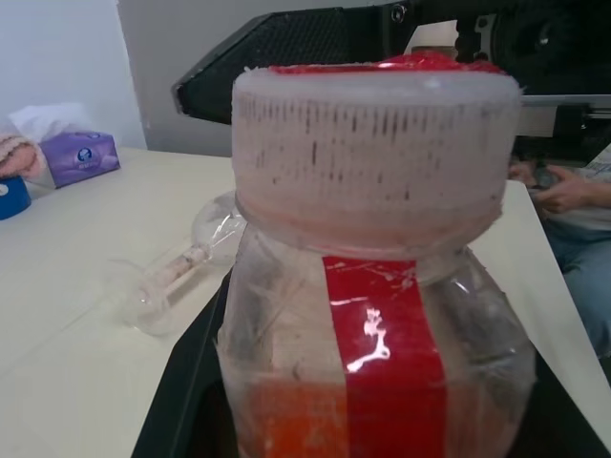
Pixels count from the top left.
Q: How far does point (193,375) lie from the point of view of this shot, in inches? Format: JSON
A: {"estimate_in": 2.5}
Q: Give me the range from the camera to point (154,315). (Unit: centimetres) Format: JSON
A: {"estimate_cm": 31.8}
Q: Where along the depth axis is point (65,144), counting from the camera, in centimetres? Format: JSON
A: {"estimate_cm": 61.9}
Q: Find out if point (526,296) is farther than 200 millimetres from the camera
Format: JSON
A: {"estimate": true}
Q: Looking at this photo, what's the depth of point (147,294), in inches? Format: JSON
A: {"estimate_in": 13.3}
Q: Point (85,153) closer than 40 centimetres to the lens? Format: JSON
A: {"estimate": false}
